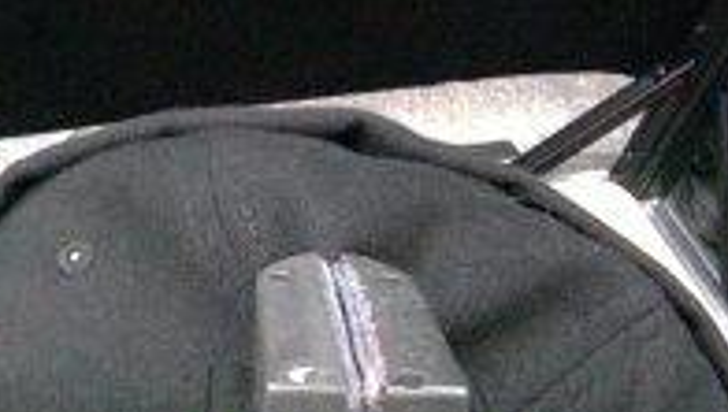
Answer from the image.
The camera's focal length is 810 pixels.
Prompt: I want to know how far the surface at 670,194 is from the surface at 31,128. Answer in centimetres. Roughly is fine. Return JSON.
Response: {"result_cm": 114}

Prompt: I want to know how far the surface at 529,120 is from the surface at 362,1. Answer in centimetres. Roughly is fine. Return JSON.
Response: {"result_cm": 49}

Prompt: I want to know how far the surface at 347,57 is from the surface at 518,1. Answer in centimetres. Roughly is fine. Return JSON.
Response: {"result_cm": 27}

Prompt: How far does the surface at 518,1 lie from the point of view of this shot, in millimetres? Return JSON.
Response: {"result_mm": 1303}

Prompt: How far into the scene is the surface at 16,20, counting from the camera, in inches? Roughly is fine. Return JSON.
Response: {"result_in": 41}

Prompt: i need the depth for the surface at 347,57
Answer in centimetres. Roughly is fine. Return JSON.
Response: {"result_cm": 128}

